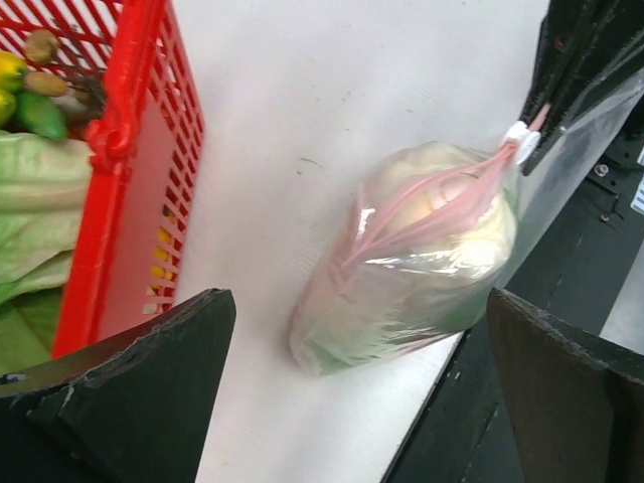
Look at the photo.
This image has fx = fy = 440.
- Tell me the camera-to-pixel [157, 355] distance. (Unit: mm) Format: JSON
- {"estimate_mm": 99}
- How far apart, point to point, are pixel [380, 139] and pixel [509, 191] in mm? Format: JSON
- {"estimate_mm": 309}
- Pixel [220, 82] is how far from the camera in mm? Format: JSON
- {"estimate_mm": 482}
